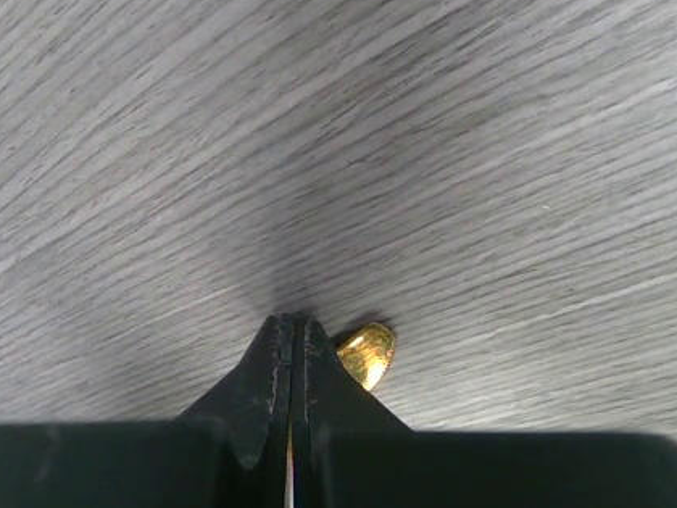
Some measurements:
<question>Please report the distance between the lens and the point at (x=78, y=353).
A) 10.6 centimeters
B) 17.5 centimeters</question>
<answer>B) 17.5 centimeters</answer>
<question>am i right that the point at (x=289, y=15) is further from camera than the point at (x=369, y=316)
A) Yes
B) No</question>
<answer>B) No</answer>
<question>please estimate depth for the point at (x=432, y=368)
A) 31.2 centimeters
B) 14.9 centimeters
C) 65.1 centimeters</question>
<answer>B) 14.9 centimeters</answer>
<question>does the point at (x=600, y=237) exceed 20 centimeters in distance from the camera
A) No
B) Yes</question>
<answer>A) No</answer>
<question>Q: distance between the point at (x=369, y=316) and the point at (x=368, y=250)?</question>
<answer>1.8 centimeters</answer>
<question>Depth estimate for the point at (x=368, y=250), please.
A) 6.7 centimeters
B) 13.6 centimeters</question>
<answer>B) 13.6 centimeters</answer>
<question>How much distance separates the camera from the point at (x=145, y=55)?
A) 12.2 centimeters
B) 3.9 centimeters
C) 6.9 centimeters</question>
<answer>A) 12.2 centimeters</answer>
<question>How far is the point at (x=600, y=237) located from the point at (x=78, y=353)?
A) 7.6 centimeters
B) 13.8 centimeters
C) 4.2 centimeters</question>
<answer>B) 13.8 centimeters</answer>
